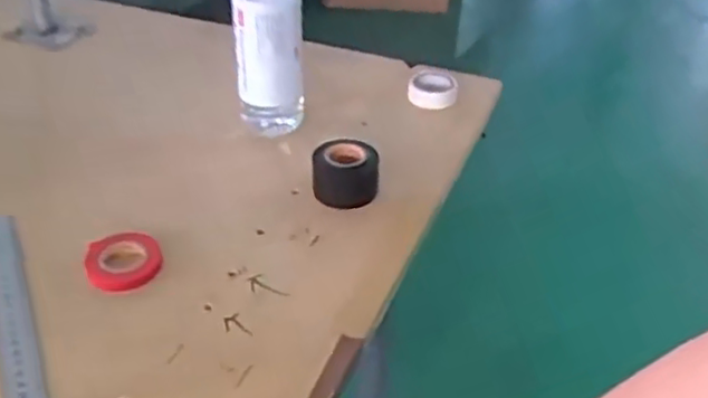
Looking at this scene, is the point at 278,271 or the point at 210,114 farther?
the point at 210,114

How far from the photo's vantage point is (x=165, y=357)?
1.711 ft

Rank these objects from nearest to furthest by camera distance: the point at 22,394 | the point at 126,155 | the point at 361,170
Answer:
the point at 22,394 → the point at 361,170 → the point at 126,155

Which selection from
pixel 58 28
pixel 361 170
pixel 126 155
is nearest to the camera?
pixel 361 170

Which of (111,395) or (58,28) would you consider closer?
(111,395)

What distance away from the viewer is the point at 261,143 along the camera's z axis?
76.7 centimetres

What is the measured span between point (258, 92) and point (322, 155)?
0.384ft

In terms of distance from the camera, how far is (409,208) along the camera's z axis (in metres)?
0.733

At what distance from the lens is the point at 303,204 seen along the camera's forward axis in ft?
2.212

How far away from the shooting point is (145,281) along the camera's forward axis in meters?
0.575

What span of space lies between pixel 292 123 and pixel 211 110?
0.101 metres

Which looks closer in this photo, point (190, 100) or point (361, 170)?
point (361, 170)

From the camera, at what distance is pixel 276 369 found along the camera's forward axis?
20.00 inches

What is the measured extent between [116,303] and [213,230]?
0.104 m

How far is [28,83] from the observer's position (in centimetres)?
78.1

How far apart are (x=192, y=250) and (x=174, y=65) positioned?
14.03 inches

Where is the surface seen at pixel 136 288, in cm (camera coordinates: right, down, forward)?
(-16.7, 6.9, 56.8)

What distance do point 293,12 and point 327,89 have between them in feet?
0.374

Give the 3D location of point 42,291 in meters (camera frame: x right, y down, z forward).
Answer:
(-0.239, 0.071, 0.568)

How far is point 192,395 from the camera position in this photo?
493 mm

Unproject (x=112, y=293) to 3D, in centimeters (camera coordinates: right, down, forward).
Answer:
(-18.6, 7.2, 56.9)

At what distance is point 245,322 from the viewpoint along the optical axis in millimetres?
546

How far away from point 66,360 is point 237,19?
35.4cm
